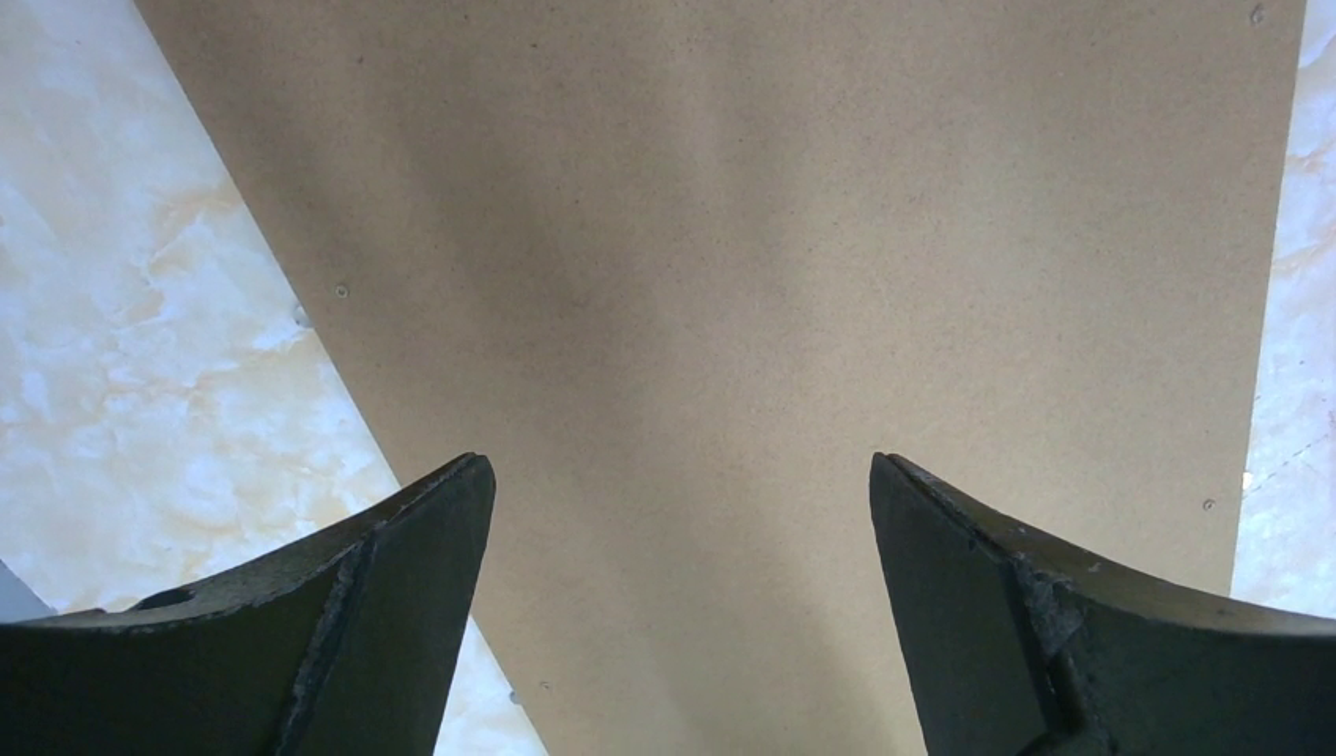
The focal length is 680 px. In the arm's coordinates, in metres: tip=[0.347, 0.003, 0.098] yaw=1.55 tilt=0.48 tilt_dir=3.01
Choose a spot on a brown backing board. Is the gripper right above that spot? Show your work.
Brown backing board: at (739, 243)
Spot straight below the gripper: (665, 346)
Error right in the image ≈ 0.022 m
Error up in the image ≈ 0.033 m
Image right, in the arm's axes = (cos(yaw), sin(yaw)) = (cos(1.55), sin(1.55)) = (0.021, 1.000)
Image up, in the arm's axes = (-sin(yaw), cos(yaw)) = (-1.000, 0.021)
Move = error right × image right + error up × image up = 0.022 × (0.021, 1.000) + 0.033 × (-1.000, 0.021) = (-0.033, 0.023) m
New position = tip + move = (0.347, 0.003) + (-0.033, 0.023) = (0.314, 0.026) m
Length of the move = √((-0.033)² + 0.023²) = 0.040 m
Lined up (within 0.02 m)? 0.040 ≥ 0.02, so no
